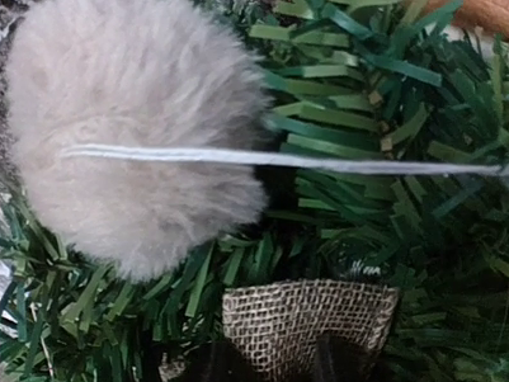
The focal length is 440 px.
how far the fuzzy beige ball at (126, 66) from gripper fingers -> Roughly 7.3 cm.
